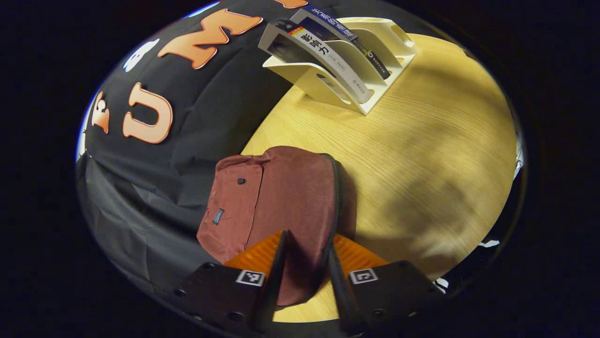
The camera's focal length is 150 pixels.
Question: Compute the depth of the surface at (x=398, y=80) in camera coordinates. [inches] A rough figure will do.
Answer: 8

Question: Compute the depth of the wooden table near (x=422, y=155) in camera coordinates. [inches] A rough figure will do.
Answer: 6

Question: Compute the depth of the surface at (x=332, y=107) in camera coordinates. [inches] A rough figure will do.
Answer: 13

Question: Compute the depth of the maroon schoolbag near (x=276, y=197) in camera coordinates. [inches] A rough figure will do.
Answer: 8

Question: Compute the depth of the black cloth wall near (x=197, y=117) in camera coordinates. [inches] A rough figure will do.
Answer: 19

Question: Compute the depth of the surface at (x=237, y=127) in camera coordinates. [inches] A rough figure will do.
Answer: 24

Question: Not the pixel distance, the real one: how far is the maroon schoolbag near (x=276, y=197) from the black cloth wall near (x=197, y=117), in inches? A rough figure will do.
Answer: 22

